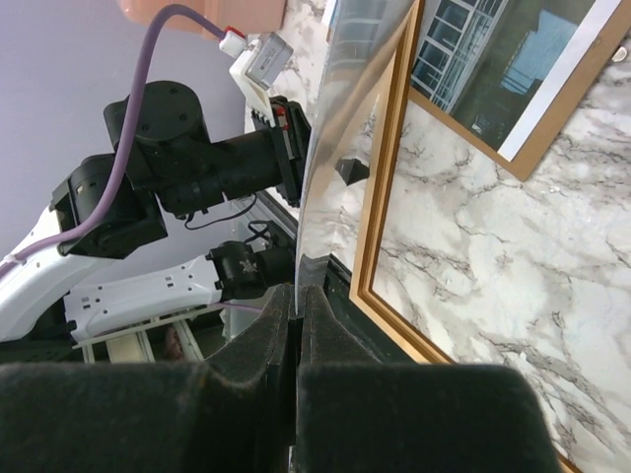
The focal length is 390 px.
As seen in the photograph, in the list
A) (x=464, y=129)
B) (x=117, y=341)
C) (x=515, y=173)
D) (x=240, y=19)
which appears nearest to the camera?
(x=515, y=173)

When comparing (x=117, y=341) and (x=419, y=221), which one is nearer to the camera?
(x=419, y=221)

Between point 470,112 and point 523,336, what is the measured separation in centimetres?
19.8

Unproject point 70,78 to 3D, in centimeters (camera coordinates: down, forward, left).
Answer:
(-25.8, 61.6, 39.9)

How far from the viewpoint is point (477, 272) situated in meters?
0.360

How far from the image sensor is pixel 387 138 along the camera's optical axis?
414 mm

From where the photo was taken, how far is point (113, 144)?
0.891 feet

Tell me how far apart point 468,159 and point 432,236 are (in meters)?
0.090

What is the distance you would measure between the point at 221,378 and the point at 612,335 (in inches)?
12.78

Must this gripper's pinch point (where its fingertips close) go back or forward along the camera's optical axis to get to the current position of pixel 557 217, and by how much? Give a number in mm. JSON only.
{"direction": "forward", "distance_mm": 140}

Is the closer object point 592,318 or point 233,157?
point 592,318

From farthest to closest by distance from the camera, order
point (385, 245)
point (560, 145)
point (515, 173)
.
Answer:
point (385, 245), point (515, 173), point (560, 145)

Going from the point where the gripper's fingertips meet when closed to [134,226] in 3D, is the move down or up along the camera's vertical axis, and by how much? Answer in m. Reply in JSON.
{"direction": "up", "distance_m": 0.030}

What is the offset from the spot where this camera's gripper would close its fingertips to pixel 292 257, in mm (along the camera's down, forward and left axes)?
(12, 492, 36)

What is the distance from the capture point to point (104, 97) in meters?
0.653

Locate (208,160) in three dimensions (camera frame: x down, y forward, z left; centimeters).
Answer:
(-6.7, 32.8, 9.3)

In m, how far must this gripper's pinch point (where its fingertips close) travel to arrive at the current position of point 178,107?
0.207

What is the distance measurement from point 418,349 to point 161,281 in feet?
1.158

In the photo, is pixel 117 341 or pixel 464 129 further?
pixel 117 341

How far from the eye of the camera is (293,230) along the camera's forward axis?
658 millimetres

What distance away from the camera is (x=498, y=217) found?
331 millimetres

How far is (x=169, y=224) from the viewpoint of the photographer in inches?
32.90

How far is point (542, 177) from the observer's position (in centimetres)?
29.3

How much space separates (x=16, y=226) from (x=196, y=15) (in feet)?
1.962

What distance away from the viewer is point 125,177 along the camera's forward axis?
32.4 cm

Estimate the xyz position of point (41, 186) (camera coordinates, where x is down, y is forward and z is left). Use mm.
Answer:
(-91, 672, 485)

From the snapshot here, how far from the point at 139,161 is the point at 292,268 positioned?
0.367m
